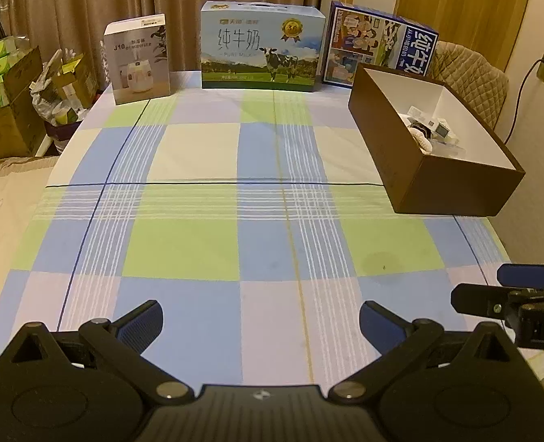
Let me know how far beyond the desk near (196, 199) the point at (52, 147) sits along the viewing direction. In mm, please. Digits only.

592

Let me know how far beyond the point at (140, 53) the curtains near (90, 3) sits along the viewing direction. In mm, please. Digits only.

508

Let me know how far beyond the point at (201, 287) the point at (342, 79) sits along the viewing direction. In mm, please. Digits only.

390

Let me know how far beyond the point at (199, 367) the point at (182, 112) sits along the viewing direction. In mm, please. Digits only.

317

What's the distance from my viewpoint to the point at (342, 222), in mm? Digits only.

431

